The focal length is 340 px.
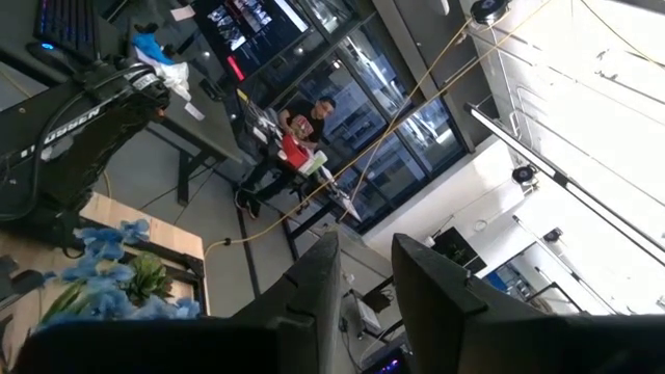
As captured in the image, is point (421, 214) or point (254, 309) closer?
point (254, 309)

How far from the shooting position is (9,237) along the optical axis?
0.580 meters

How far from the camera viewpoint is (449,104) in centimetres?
411.0

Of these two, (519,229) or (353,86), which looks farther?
(519,229)

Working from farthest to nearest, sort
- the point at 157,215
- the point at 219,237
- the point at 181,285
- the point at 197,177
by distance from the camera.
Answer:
the point at 197,177 > the point at 219,237 > the point at 157,215 > the point at 181,285

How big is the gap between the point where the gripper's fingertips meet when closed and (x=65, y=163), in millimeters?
663

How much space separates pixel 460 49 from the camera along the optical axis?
3743 mm

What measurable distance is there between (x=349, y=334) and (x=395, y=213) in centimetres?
206.8

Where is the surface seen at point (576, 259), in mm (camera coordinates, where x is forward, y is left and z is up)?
(4333, -3077, -941)

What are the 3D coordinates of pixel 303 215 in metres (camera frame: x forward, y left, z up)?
(3.756, 0.390, -0.320)

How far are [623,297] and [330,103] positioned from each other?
4218 millimetres

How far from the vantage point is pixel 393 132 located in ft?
14.293

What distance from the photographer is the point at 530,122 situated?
384.9 cm

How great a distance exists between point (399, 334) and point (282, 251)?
4.880ft

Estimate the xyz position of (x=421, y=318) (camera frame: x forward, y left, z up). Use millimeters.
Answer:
(80, -20, -31)

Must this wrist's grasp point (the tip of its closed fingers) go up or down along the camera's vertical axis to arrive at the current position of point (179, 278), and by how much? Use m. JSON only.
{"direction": "down", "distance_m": 0.205}

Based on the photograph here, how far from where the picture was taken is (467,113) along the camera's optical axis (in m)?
4.212

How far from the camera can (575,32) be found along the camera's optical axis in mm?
2517

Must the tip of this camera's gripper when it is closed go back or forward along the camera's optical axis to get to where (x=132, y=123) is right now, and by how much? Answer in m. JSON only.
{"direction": "forward", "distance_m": 0.400}

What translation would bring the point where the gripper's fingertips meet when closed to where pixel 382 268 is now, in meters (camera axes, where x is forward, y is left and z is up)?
(5.100, -0.667, -1.245)

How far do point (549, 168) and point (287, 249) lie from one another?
2.471 metres

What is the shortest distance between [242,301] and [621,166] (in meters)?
3.450

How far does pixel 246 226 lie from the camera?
3.073m

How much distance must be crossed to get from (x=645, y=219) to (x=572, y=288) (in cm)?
146.4

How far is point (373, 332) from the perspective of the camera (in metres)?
3.412

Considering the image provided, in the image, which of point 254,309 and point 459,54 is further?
point 459,54

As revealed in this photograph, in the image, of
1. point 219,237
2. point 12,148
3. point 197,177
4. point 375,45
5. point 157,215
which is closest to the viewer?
point 12,148
